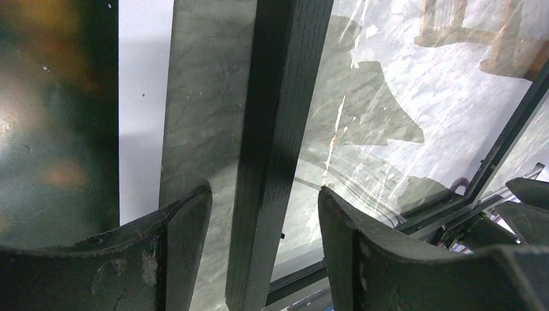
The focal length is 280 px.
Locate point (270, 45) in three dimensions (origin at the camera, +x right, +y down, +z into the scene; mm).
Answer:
(-1, -46, 114)

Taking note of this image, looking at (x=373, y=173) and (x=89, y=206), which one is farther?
(x=373, y=173)

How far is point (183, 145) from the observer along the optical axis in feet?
0.43

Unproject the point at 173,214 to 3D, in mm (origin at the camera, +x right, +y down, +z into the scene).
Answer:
(-36, 20, 100)

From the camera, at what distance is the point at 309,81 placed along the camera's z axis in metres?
0.12

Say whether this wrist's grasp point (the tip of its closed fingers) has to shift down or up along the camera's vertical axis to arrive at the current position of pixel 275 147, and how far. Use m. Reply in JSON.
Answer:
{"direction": "up", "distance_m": 0.022}

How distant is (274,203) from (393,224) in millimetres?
213

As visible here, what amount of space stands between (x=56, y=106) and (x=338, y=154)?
0.16m

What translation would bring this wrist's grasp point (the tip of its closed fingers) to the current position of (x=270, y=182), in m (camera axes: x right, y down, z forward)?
(0.005, -0.005, -0.009)

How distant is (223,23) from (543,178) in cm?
79.1

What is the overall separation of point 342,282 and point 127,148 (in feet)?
0.32

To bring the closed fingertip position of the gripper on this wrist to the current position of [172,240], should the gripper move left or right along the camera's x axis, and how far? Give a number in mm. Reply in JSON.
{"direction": "left", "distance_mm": 28}

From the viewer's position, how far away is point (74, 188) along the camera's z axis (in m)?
0.11

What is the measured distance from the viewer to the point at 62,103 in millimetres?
95

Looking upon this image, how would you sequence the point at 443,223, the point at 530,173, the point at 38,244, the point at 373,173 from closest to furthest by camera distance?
the point at 38,244 < the point at 373,173 < the point at 443,223 < the point at 530,173

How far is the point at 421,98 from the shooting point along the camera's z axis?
214 mm

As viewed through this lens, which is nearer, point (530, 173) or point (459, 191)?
point (459, 191)

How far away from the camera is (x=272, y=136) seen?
127mm

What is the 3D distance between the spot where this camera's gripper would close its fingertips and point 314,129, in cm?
5.1

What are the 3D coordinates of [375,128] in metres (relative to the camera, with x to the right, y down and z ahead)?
(0.074, -0.021, 0.203)

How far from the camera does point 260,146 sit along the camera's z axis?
13.4 cm

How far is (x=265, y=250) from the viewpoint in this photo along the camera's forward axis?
166 mm

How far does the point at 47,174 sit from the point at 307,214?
16.2 centimetres

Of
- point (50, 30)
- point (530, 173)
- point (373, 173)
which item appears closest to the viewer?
point (50, 30)

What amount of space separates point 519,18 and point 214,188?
0.28 m

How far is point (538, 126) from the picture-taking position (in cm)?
42.1

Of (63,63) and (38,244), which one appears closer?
(63,63)
